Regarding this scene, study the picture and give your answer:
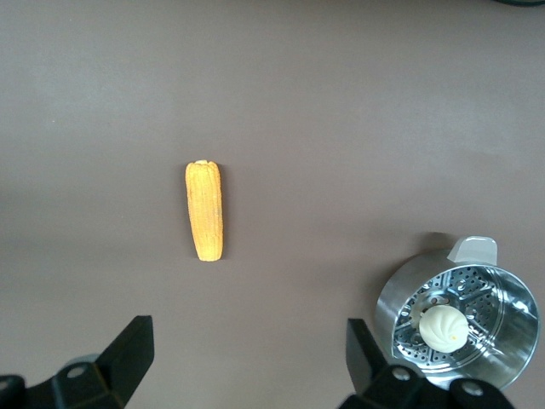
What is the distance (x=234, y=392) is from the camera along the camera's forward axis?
23.28 inches

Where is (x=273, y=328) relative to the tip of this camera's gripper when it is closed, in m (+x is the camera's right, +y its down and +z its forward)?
(0.009, 0.154, 0.409)

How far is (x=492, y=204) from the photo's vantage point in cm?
55.2

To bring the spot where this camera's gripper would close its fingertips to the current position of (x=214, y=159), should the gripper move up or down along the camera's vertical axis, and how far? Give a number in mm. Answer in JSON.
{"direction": "up", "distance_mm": 132}

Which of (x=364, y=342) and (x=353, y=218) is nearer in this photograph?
(x=364, y=342)

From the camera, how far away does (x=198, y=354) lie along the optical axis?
574mm

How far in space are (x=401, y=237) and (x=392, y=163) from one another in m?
0.13

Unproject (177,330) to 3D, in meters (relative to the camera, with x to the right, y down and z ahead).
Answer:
(-0.167, 0.214, 0.564)

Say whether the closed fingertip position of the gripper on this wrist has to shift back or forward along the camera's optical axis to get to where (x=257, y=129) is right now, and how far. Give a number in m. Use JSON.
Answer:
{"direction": "forward", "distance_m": 0.347}

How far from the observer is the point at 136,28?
476 mm

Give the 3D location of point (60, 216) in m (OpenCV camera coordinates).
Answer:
(-0.340, 0.016, 0.519)

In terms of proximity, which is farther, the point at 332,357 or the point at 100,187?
the point at 332,357

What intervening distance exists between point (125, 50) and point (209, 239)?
0.30 m

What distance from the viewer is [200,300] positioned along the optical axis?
21.90 inches

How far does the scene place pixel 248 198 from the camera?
1.737ft

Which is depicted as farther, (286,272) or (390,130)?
(286,272)

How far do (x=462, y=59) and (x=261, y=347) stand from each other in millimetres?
575

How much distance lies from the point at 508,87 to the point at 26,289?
2.771 feet

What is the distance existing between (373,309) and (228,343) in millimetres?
260

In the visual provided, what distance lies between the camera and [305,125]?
51.2 centimetres

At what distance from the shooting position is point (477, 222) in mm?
556

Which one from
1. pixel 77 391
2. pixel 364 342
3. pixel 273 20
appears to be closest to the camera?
pixel 77 391

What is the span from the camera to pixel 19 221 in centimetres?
51.7

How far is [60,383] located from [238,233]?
17.28 inches

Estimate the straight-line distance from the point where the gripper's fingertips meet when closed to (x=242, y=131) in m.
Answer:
0.39

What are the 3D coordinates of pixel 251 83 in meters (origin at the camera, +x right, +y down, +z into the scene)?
(-0.035, -0.186, 0.497)

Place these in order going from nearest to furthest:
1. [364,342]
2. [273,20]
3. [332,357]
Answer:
[364,342], [273,20], [332,357]
